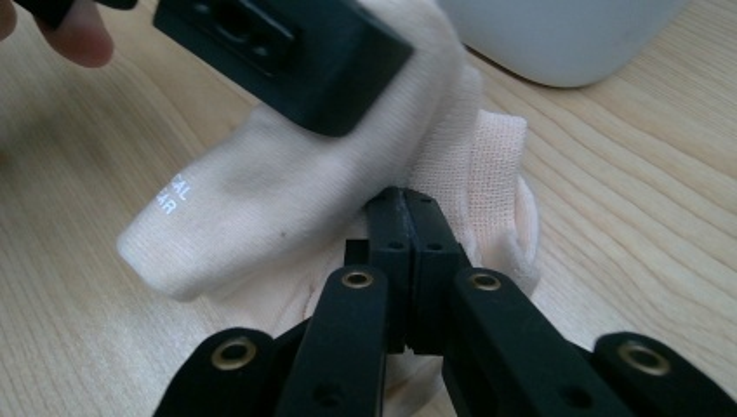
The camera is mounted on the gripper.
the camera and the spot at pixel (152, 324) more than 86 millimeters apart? yes
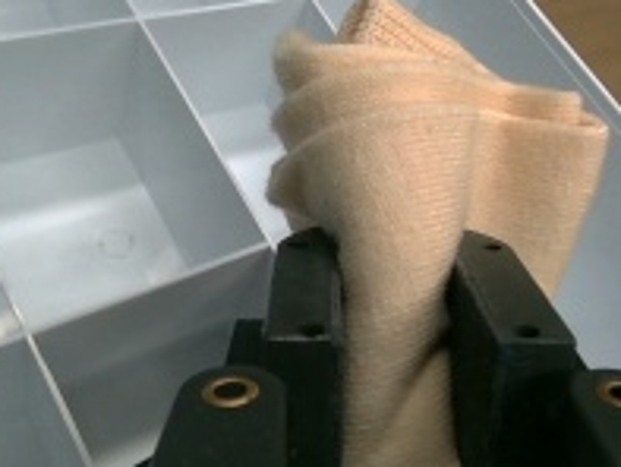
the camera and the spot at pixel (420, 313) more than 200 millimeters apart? no
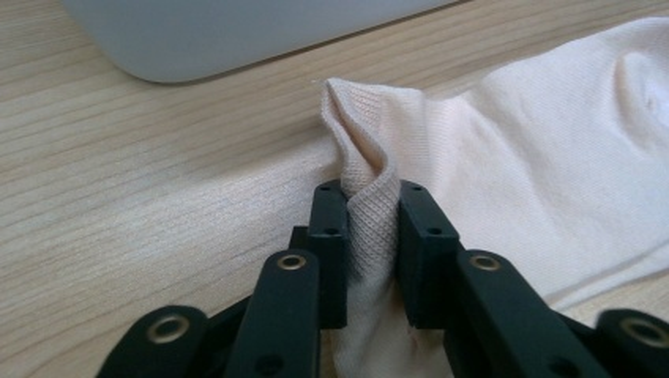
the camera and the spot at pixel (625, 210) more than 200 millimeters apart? no
